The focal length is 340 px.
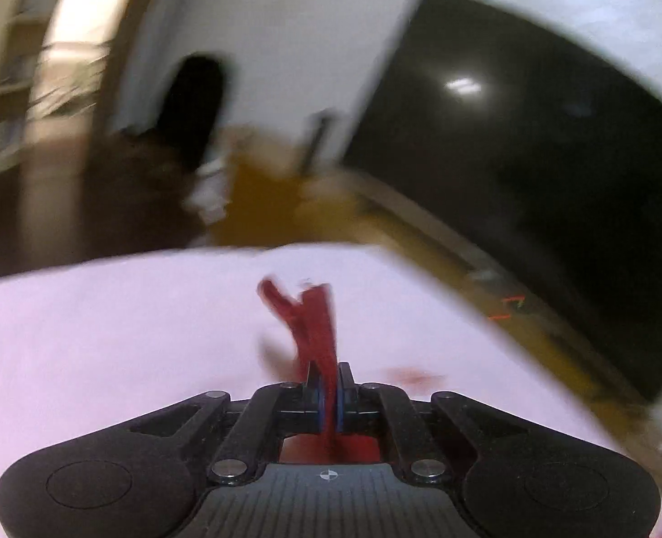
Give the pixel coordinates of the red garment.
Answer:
[316, 325]

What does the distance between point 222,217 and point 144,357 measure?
100.2cm

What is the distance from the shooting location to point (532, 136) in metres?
0.664

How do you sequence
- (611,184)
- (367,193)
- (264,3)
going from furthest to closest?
(264,3) → (367,193) → (611,184)

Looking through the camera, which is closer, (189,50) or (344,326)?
(344,326)

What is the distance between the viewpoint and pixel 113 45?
1658 mm

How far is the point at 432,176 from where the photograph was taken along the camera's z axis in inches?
32.67

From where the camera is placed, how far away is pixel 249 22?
135.5 cm

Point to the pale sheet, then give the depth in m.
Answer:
(103,338), 0.156 m

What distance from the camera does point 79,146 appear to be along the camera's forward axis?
195.8 centimetres

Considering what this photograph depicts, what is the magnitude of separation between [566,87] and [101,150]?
273.3cm

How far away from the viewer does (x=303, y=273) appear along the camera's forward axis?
1.044ft

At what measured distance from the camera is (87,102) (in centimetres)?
186.9

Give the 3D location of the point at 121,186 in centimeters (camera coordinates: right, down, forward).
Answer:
(-125.9, -51.9, 173.3)

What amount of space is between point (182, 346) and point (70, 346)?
69 mm

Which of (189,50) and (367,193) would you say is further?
(189,50)

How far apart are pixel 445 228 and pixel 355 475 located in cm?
84.3

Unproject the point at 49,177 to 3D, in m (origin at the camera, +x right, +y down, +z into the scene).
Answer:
(-1.815, -0.634, 1.571)

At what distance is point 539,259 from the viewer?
2.335 feet
